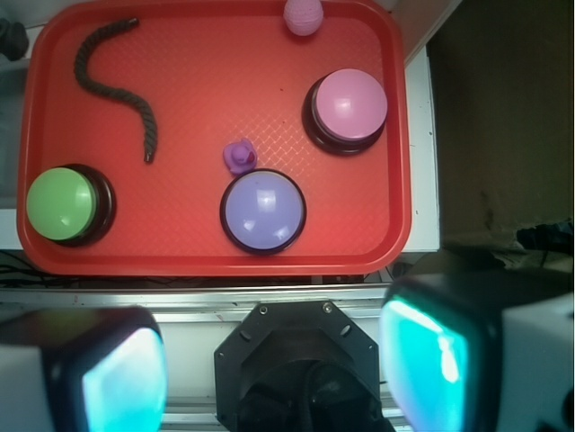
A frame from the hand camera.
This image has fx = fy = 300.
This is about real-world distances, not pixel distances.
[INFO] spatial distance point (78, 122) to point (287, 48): 238 mm
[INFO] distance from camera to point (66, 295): 296 mm
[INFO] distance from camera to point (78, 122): 303 mm
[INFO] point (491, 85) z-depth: 275 mm
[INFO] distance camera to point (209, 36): 314 mm
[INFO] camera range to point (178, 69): 310 mm
